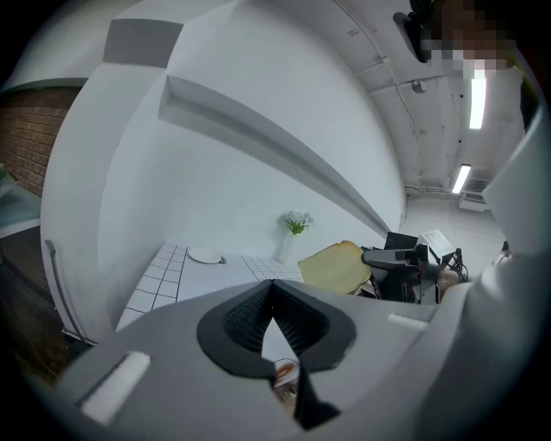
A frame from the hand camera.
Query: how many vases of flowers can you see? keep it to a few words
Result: just one
Query: which one closer to camera, pixel (229,109) or pixel (325,189)?
Result: pixel (229,109)
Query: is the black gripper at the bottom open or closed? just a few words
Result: partly open
Query: How far off is pixel (252,298) from whoever took this picture, in cm?
Result: 8.0
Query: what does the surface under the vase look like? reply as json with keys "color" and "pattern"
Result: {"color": "white", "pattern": "square tiles with dark lines"}
